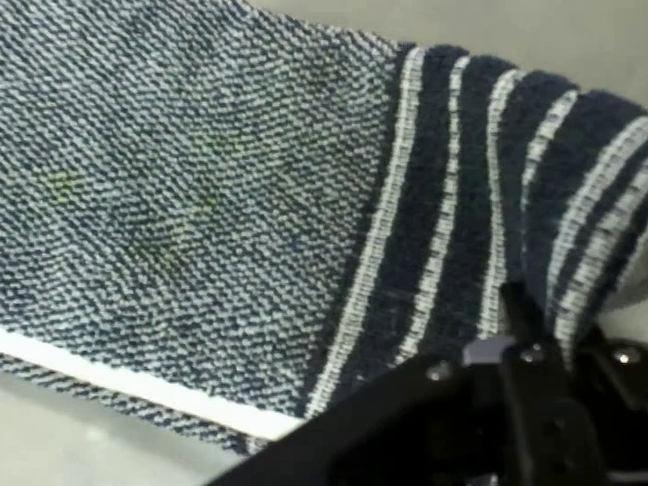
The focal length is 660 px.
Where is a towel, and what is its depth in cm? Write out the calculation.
Position in the image: (204, 199)
Edge pixels: (193, 435), (311, 23)
Size in the image = √((311 - 193)² + (435 - 23)²) = 429 px
True size ≈ 14.2 cm
Distance = focal length × true size / size in the image = 660 × 14.2 / 429 = 21.8 cm
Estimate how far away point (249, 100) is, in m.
0.22
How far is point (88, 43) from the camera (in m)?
0.22
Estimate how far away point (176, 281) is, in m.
0.22
